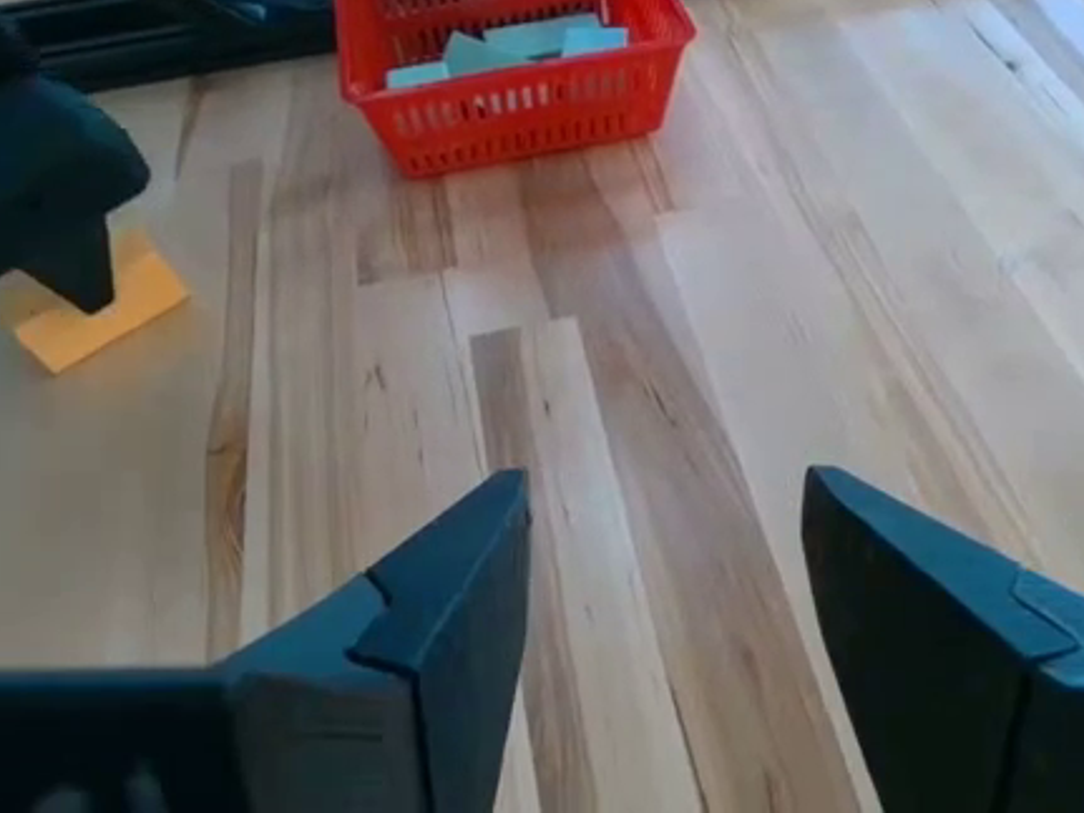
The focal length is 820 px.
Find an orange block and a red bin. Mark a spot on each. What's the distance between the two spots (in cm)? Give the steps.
Orange block: at (61, 333), depth: about 32.0 cm
Red bin: at (564, 104), depth: about 36.8 cm
Offset across the image: about 22.3 cm
Depth offset = 36.8 - 32.0 = 4.8 cm
Straight-line distance = sqrt(offset across the image^2 + depth offset^2) = sqrt(22.3^2 + 4.8^2) = 22.8 cm
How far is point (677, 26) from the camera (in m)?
0.36
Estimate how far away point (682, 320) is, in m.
0.33
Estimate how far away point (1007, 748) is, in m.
0.06
